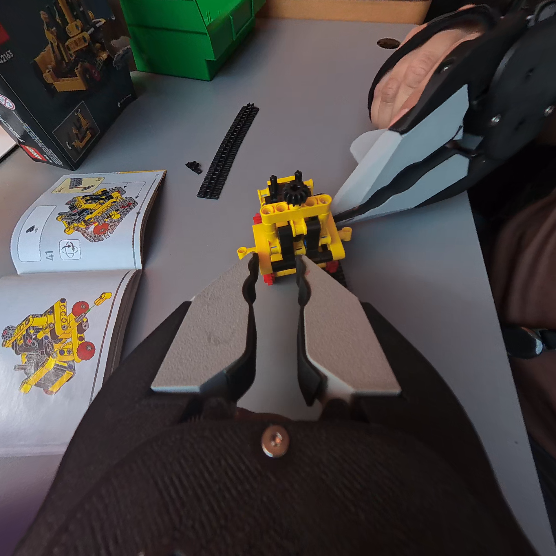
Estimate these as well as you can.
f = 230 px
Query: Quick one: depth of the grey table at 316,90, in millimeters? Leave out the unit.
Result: 306
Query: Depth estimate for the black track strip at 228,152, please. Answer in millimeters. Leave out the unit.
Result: 252
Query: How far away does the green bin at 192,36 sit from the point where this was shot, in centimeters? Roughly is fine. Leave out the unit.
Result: 28
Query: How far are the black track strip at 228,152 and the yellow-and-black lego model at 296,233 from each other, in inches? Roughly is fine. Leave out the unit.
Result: 7
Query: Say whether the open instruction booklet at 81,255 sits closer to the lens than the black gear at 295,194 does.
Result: nope
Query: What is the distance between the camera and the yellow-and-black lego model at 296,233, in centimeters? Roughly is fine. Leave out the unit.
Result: 13
